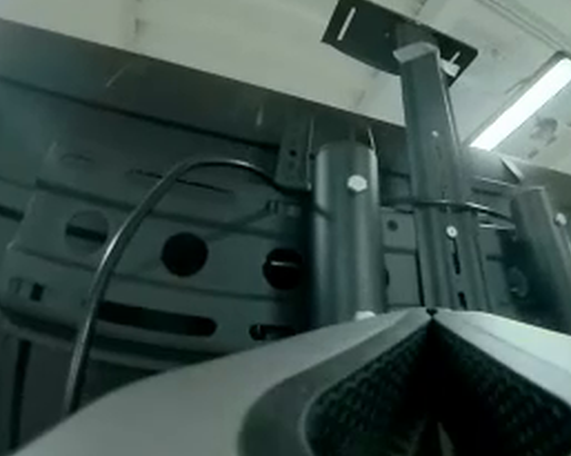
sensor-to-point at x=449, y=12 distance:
114 cm
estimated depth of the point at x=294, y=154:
38 cm
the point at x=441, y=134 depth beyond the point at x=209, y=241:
8 cm
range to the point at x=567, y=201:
49 cm
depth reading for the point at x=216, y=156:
36 cm
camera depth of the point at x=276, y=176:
36 cm
